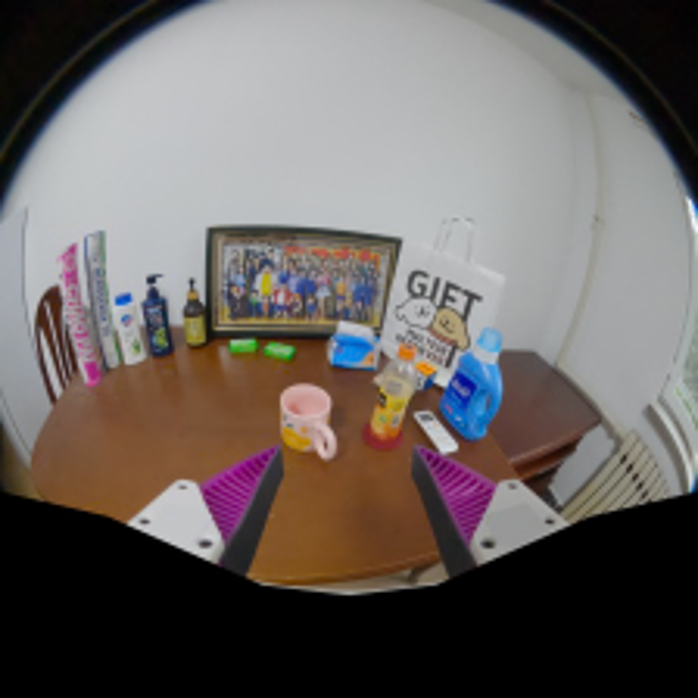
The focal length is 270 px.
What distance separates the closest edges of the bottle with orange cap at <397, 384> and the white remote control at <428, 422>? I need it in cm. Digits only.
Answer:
6.7
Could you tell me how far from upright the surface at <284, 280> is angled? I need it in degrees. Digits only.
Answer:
11
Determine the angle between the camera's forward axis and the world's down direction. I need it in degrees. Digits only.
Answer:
61
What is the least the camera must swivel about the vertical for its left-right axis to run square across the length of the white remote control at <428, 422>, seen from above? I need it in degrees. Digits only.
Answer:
23
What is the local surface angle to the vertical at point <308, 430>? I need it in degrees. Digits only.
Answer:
2
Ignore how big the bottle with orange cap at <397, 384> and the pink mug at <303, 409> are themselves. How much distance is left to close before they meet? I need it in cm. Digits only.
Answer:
7.6
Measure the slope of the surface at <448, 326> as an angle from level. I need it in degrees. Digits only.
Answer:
89
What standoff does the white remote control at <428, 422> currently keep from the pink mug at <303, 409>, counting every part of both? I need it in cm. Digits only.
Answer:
20.8
